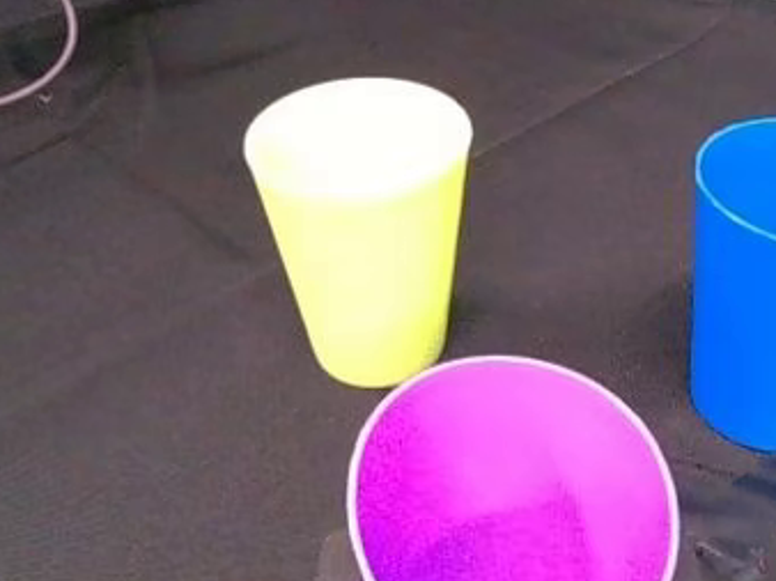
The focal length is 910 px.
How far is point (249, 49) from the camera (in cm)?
47.8
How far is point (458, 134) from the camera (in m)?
0.254
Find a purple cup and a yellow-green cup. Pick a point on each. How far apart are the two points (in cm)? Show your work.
Purple cup: pixel (513, 504), depth ≈ 18.9 cm
Yellow-green cup: pixel (359, 159), depth ≈ 28.8 cm
Offset across the image ≈ 9.4 cm
Depth offset = 28.8 - 18.9 = 9.9 cm
Distance = sqrt(offset across the image^2 + depth offset^2) = sqrt(9.4^2 + 9.9^2) = 13.7 cm
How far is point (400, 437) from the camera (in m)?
0.175
